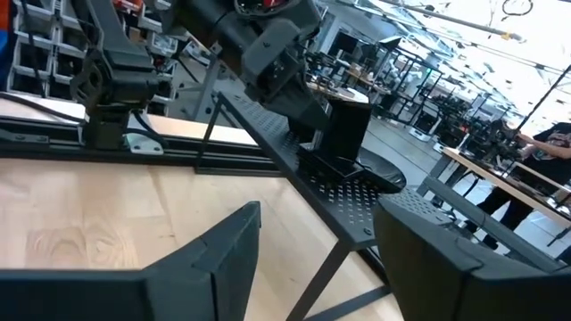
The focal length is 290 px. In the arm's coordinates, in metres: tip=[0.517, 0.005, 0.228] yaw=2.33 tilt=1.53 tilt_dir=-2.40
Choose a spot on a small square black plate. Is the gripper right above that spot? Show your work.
Small square black plate: pixel (345, 126)
Going straight down, the gripper lands: below the picture
Offset right in the picture ≈ 0.059 m
Offset up in the picture ≈ 0.213 m
Picture right, in the arm's axes = (cos(yaw), sin(yaw)) = (cos(2.33), sin(2.33)) = (-0.688, 0.725)
Picture up, in the arm's axes = (-sin(yaw), cos(yaw)) = (-0.725, -0.688)
Move = offset right × picture right + offset up × picture up = 0.059 × (-0.688, 0.725) + 0.213 × (-0.725, -0.688) = (-0.195, -0.104) m
Goal = tip + move = (0.517, 0.005) + (-0.195, -0.104) = (0.322, -0.099) m
Length of the move = √((-0.195)² + (-0.104)²) = 0.221 m
Lined up (within 0.02 m)? 0.221 ≥ 0.02, so no
